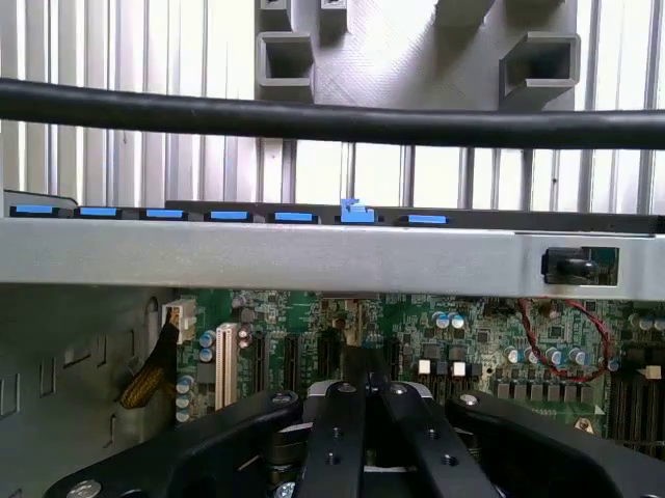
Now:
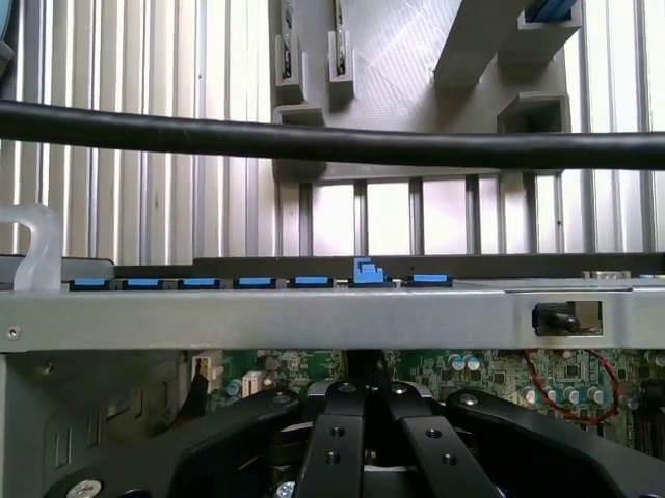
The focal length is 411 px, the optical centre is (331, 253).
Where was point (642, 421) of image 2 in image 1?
[620, 382]
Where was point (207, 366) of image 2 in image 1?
[178, 316]
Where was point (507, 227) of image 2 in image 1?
[500, 184]
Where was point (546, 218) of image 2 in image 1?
[541, 176]
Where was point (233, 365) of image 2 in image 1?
[206, 316]
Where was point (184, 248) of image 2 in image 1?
[155, 191]
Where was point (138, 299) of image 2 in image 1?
[88, 226]
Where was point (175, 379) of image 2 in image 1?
[143, 328]
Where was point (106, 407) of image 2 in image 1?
[62, 353]
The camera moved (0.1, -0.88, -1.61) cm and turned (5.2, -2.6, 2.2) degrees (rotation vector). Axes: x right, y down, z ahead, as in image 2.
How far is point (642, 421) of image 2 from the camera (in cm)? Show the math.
Same point in image 1: (620, 382)
Lens distortion: small
Without the rotation = (620, 382) rotated by (-5.2, 2.6, -2.2) degrees = (665, 417)
Shift in x = 665 - 642 = 23 px
Pixels from centre = 665 - 331 = 334 px
Depth = (focal length * move right - pixels from centre * move ahead) / shift = (411 * 0.1 - 334 * (-1.61)) / 23 = (41.1 - (-537.74)) / 23 = 578.84 / 23 = 25.2 cm
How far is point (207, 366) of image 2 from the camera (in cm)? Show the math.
Same point in image 1: (178, 316)
Lens distortion: small
Without the rotation = (178, 316) rotated by (-5.2, 2.6, -2.2) degrees = (199, 359)
Shift in x = 199 - 207 = -8 px, too small to triangulate
Depth: about 25.0 cm
